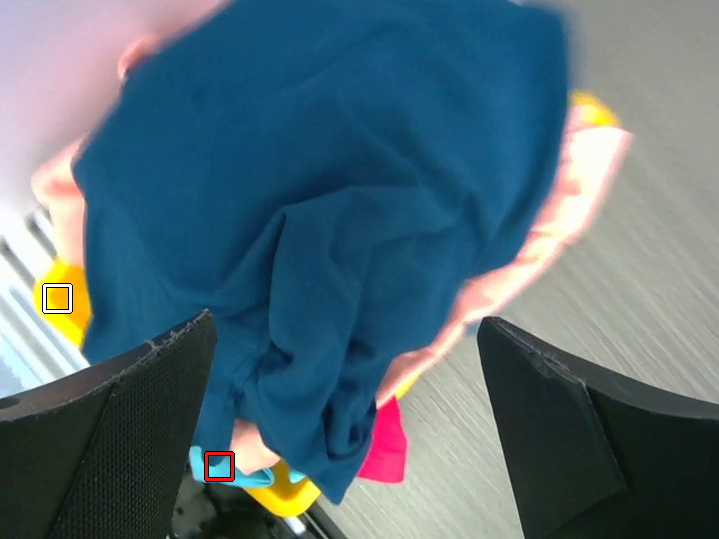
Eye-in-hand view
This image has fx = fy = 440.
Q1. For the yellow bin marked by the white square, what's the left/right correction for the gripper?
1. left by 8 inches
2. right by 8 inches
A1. 1. left by 8 inches

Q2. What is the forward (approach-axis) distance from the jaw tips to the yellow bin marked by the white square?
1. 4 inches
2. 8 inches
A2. 1. 4 inches

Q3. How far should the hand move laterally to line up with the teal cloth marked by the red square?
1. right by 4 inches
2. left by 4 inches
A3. 2. left by 4 inches

